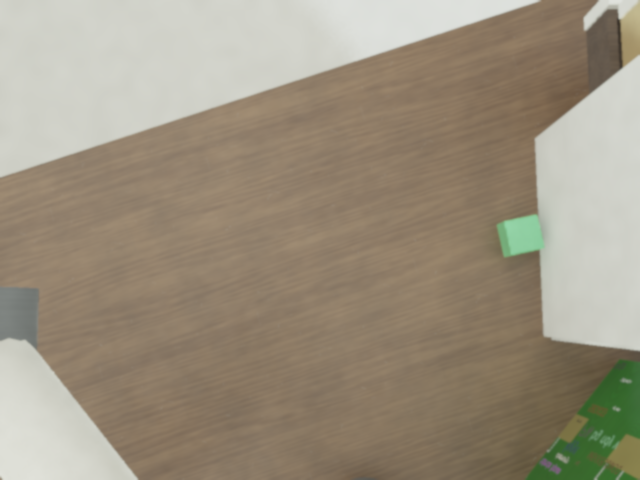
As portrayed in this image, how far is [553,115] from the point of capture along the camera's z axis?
86.5 cm

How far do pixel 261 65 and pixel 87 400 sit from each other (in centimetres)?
114.3

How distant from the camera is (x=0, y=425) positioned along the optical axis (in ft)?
1.432

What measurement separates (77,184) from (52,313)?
0.135 meters

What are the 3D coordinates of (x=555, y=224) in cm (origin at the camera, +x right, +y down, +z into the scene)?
(22.6, -1.5, 79.6)

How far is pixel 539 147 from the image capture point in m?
0.847

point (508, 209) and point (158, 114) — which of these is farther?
point (158, 114)

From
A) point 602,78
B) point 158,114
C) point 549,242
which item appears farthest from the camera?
point 158,114

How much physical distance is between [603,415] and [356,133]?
0.367 metres

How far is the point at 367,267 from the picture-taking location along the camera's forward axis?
0.851 m

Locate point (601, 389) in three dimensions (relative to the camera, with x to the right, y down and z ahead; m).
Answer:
(0.280, 0.149, 0.825)

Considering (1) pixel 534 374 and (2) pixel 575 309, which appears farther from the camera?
(1) pixel 534 374

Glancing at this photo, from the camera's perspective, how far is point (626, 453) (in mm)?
674

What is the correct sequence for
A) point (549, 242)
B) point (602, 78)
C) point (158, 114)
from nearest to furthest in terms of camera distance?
point (602, 78) < point (549, 242) < point (158, 114)

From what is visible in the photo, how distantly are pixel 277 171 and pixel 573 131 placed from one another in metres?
0.297

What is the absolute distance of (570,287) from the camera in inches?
29.62

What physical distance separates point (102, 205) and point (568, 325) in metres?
0.476

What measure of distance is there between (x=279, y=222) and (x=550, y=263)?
0.900ft

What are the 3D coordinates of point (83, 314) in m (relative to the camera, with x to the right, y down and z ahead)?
(-0.241, 0.076, 0.846)

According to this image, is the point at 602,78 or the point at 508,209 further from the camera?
the point at 508,209

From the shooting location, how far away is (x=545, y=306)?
0.837 metres

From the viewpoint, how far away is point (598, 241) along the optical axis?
2.214 feet

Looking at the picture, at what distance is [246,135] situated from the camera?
86.3 centimetres
